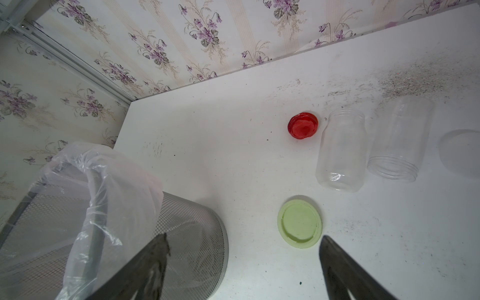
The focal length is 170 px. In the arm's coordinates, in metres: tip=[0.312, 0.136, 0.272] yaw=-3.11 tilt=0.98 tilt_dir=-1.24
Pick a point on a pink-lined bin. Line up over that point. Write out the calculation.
Pink-lined bin: pixel (187, 234)
Spot straight below the gripper: (300, 240)
Offset right in the image ≈ -0.158 m
Offset up in the image ≈ 0.008 m
Image right, in the arm's axes = (cos(yaw), sin(yaw)) = (cos(-3.11), sin(-3.11)) = (-1.000, -0.032)
Image up, in the arm's axes = (-sin(yaw), cos(yaw)) = (0.032, -1.000)
Move = offset right × image right + offset up × image up = -0.158 × (-1.000, -0.032) + 0.008 × (0.032, -1.000) = (0.158, -0.003) m
New position = tip + move = (0.312, 0.136) + (0.158, -0.003) = (0.470, 0.133) m
Distance to move = √(0.158² + (-0.003)²) = 0.158 m
Lined up already (within 0.02 m)? 0.158 ≥ 0.02, so no
